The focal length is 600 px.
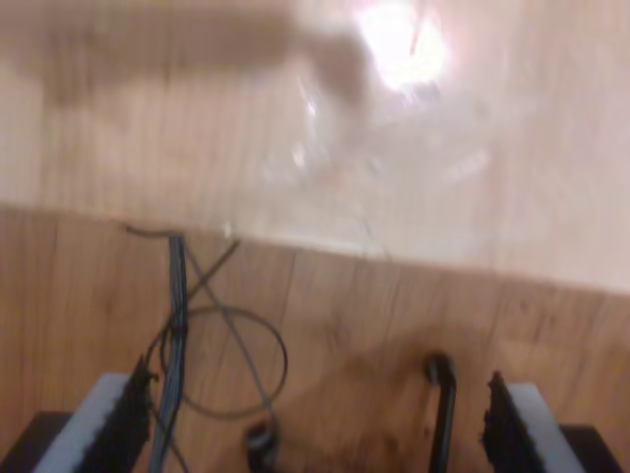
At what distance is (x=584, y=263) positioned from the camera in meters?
0.271

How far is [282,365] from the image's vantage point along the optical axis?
0.263m

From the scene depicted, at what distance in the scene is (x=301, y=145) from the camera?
235mm

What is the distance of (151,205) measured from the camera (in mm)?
232

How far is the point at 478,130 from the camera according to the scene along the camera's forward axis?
246 mm

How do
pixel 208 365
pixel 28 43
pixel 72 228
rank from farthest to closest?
pixel 208 365 → pixel 72 228 → pixel 28 43

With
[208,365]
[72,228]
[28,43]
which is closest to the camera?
[28,43]

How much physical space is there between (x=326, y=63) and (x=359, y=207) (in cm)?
5.9

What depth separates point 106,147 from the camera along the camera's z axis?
0.224 metres

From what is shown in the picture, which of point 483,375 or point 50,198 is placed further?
point 483,375

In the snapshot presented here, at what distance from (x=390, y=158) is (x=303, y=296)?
6.8 cm

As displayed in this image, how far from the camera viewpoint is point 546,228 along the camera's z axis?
264 mm

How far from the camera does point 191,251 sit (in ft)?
0.791

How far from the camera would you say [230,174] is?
0.766ft

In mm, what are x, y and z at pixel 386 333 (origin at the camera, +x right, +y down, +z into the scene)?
(28, 44, 265)

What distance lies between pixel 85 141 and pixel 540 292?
20.0 cm

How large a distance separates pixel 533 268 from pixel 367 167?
9.0cm

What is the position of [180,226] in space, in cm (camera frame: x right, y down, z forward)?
(-5.6, -0.3, 23.6)

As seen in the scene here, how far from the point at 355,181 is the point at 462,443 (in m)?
0.140

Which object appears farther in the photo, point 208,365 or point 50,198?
point 208,365

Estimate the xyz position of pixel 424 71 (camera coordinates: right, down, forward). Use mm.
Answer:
(40, -64, 235)

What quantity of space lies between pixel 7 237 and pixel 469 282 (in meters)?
0.189

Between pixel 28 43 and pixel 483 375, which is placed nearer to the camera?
pixel 28 43
